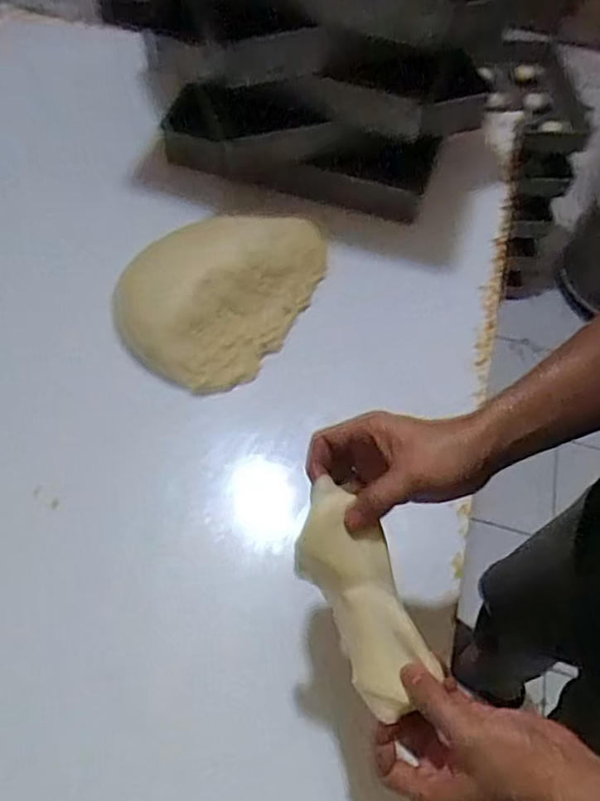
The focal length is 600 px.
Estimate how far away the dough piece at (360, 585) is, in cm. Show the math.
Endpoints: (308, 510), (411, 711)
True size ~ 16.7 cm
Size in pixels = sqrt((411 - 308)**2 + (711 - 510)**2) = 226 px
Distance = focal length * true size / size in pixels = 600 * 16.7 / 226 = 44.3 cm
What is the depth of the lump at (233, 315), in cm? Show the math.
Endpoints: (115, 285), (318, 285)
True size ~ 26.2 cm
Size in pixels = 318 - 115 = 203 px
Distance = focal length * true size / size in pixels = 600 * 26.2 / 203 = 77.4 cm
